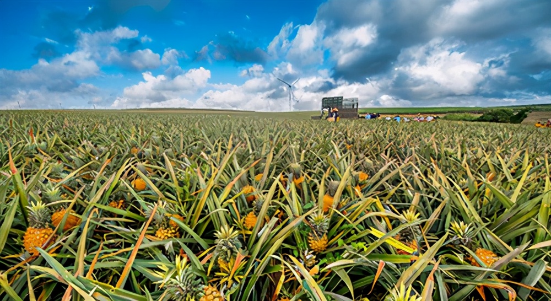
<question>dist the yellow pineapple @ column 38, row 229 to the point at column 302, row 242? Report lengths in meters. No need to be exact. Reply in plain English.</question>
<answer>As the crow flies, the yellow pineapple @ column 38, row 229 to the point at column 302, row 242 is 1.2 metres.</answer>
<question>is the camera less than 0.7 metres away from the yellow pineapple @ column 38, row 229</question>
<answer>no</answer>
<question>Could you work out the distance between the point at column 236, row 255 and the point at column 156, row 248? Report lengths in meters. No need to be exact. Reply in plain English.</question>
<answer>In the real scene, the point at column 236, row 255 and the point at column 156, row 248 are separated by 0.4 metres, point to point.</answer>
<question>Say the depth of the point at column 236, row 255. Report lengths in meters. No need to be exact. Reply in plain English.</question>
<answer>The camera's distance to the point at column 236, row 255 comes out to 1.3 metres.</answer>
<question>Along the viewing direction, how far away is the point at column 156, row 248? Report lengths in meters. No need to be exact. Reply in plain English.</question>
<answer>The point at column 156, row 248 lies at roughly 1.3 metres from the camera.</answer>
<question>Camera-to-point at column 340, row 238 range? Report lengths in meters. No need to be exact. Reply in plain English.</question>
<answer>The z-distance from the camera to the point at column 340, row 238 is 1.3 metres.</answer>
